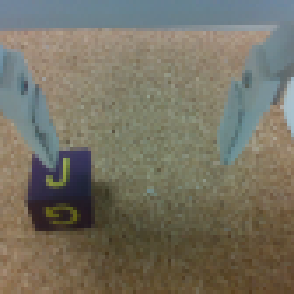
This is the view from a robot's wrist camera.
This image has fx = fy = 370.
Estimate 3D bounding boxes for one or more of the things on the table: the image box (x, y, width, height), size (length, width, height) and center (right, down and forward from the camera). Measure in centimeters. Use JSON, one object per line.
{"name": "purple letter cube", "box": [28, 147, 66, 84], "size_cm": [3.4, 3.4, 3.4], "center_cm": [-5.0, 2.7, 22.1]}

